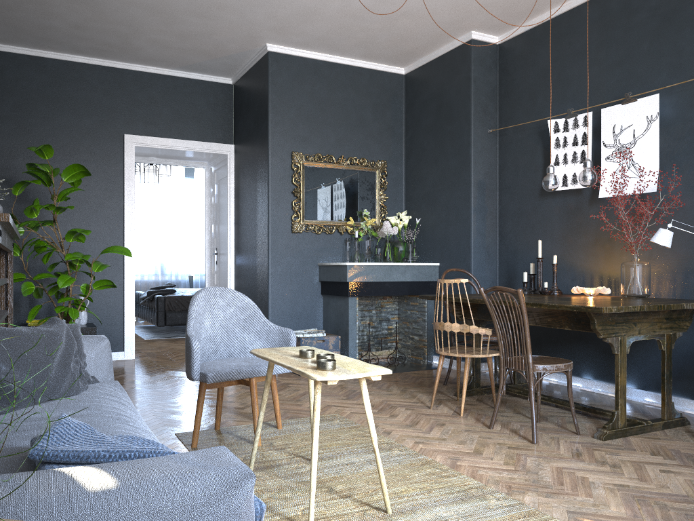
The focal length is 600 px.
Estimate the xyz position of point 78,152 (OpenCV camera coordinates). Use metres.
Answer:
(-2.63, -1.15, 5.91)

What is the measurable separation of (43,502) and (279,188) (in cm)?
494

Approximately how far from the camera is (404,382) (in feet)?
15.9

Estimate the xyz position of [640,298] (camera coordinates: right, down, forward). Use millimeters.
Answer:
(1882, 180, 3859)

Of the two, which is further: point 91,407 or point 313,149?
point 313,149

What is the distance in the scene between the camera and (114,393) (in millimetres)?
2523

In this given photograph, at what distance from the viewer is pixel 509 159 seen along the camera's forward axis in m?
5.32

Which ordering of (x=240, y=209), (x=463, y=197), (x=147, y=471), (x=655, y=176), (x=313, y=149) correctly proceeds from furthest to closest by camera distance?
1. (x=240, y=209)
2. (x=313, y=149)
3. (x=463, y=197)
4. (x=655, y=176)
5. (x=147, y=471)

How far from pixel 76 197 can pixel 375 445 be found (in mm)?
4778

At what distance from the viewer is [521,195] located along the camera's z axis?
5.19 meters

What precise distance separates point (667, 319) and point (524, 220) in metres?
1.88

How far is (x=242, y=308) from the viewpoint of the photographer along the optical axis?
11.4 ft

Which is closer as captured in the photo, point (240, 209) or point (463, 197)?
point (463, 197)

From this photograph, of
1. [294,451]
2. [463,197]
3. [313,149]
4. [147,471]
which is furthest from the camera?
[313,149]

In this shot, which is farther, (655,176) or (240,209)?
(240,209)

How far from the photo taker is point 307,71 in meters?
5.79

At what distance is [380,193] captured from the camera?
6117 mm

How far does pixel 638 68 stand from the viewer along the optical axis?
4.17 metres

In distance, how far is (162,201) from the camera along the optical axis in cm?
1065

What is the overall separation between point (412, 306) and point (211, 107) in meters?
3.05

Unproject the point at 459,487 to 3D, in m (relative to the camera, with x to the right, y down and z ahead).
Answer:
(0.47, 0.90, 2.50)

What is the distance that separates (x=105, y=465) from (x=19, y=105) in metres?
5.76

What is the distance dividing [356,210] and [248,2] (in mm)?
2165
